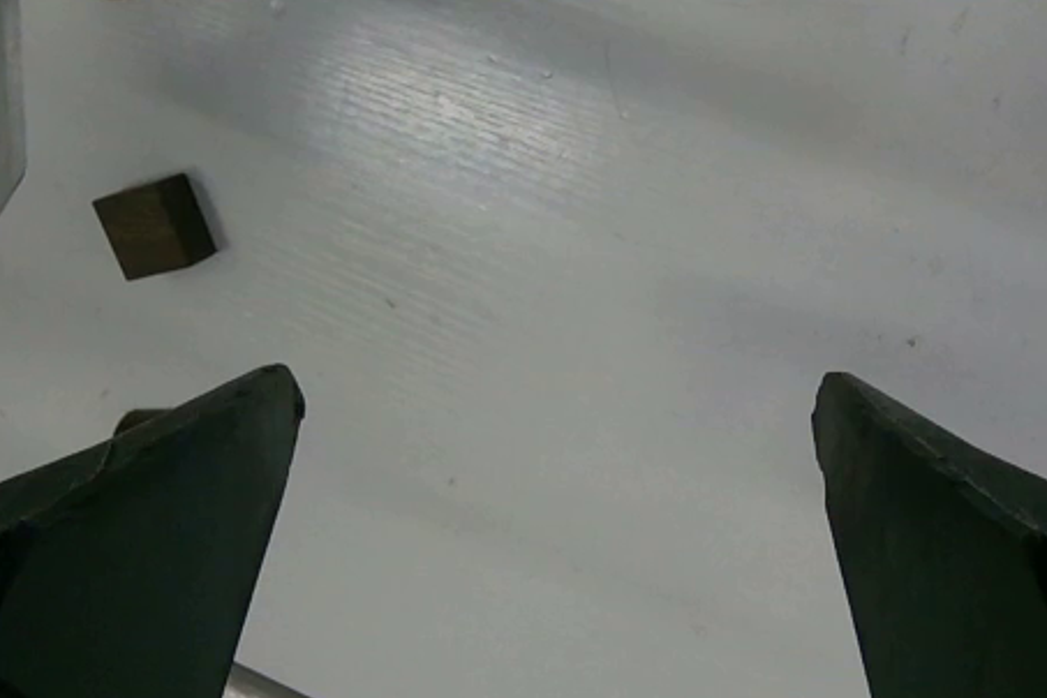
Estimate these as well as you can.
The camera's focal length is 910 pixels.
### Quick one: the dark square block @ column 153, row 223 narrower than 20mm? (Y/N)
N

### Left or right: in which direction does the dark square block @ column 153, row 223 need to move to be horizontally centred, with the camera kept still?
right

